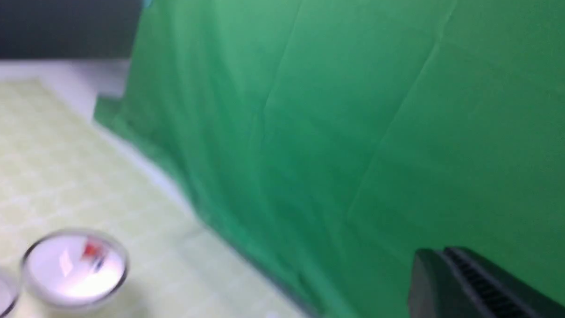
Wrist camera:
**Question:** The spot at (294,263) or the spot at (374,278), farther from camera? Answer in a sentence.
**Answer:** The spot at (294,263) is the farther one.

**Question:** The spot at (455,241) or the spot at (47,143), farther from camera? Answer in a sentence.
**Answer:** The spot at (47,143) is the farther one.

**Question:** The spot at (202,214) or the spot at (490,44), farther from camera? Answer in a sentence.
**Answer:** The spot at (202,214) is the farther one.

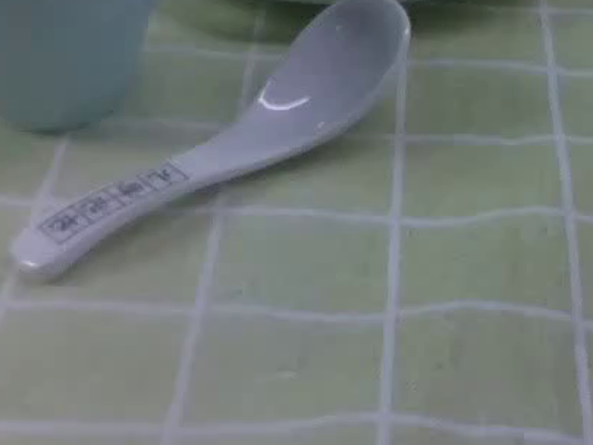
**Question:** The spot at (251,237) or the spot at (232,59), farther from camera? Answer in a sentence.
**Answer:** The spot at (232,59) is the farther one.

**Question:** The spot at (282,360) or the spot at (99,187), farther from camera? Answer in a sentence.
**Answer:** The spot at (99,187) is the farther one.

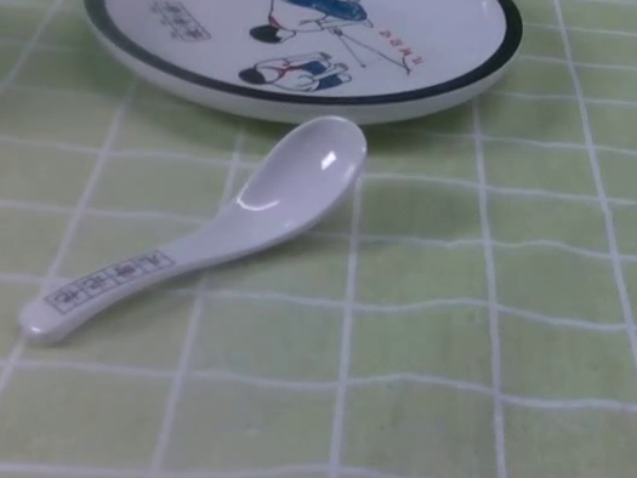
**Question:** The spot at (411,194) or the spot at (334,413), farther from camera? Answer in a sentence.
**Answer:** The spot at (411,194) is the farther one.

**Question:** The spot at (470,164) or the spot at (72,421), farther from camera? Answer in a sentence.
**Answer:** The spot at (470,164) is the farther one.

